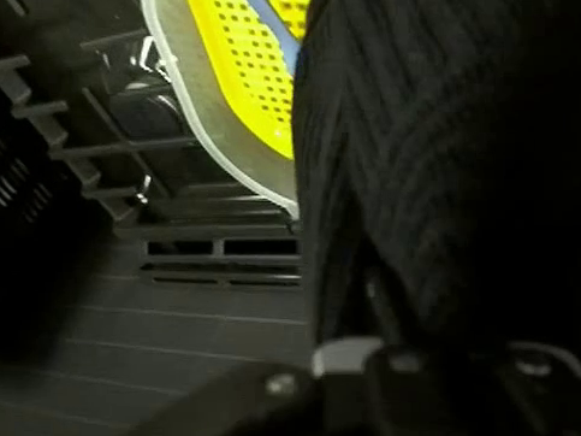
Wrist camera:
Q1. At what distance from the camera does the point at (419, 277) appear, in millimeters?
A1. 165

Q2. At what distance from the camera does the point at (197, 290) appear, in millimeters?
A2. 993

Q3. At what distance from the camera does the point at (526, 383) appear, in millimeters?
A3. 124

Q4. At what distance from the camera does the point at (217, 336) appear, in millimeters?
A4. 938

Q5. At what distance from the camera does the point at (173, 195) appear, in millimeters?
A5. 911

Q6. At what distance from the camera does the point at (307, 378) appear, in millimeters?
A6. 122

